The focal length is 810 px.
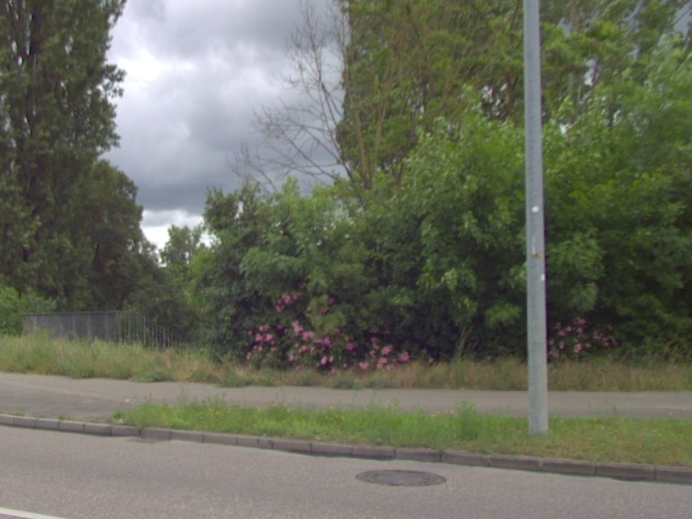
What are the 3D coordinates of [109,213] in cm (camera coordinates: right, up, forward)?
(-1094, 216, 3660)

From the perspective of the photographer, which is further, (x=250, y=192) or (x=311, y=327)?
(x=250, y=192)

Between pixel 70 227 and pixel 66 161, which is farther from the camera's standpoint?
pixel 70 227

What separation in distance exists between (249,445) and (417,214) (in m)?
8.15

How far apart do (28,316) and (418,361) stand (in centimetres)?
1599

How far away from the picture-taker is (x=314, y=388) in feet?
49.8

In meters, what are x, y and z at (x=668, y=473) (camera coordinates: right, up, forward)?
(3.00, -2.00, 8.34)

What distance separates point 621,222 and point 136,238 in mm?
27910

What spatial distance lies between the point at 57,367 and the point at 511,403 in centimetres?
1071

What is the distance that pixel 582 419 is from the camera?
10.7m

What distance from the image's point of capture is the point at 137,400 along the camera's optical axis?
1314 centimetres

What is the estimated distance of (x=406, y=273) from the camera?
16409mm

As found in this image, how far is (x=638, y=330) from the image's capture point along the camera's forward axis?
1643 cm

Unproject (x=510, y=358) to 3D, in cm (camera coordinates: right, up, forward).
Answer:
(282, -172, 1508)

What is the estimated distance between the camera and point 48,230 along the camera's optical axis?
3174 centimetres

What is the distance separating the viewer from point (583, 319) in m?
16.2

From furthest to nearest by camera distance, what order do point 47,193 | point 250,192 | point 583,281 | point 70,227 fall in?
point 70,227 > point 47,193 > point 250,192 > point 583,281

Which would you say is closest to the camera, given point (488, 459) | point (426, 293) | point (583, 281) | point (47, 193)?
point (488, 459)

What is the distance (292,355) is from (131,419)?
6115 mm

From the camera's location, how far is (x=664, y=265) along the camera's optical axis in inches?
645

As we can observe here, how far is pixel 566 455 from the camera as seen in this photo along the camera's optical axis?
875 cm

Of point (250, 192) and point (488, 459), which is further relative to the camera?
point (250, 192)

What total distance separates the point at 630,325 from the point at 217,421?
8897mm
